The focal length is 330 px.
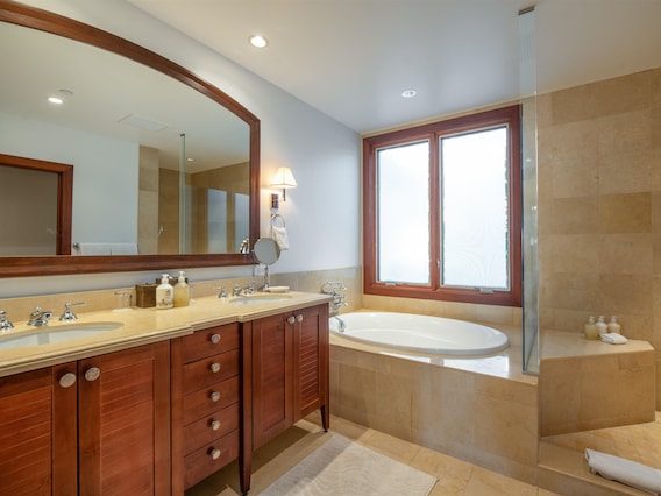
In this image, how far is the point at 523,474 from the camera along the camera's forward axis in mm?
1667

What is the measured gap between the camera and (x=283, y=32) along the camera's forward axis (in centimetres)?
190

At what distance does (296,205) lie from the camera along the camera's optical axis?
8.86 feet

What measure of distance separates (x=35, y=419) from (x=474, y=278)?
302 centimetres

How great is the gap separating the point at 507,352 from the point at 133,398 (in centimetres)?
213

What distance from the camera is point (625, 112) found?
2.40 metres

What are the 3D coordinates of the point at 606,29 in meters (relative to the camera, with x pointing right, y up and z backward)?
(1.61, 1.27, -1.88)

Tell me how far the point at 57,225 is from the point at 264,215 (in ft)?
3.95

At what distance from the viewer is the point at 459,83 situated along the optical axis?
2.48 meters

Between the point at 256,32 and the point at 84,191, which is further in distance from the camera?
the point at 256,32

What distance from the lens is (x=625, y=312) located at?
2.40 metres

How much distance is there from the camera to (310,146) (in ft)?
9.35

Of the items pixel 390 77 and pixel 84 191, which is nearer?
pixel 84 191

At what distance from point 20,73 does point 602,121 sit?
3.57 m

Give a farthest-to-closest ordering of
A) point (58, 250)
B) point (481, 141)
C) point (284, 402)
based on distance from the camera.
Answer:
point (481, 141) > point (284, 402) > point (58, 250)

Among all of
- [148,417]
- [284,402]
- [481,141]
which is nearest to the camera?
[148,417]

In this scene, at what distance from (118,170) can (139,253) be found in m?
0.42

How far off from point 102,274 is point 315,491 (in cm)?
148

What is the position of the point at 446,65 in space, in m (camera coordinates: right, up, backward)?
(0.80, 1.26, -2.24)

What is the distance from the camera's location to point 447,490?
1.60m

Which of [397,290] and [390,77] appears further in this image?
[397,290]

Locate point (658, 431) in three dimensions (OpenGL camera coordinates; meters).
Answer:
(2.09, -1.17, -2.04)

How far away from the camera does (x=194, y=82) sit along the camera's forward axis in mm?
1969
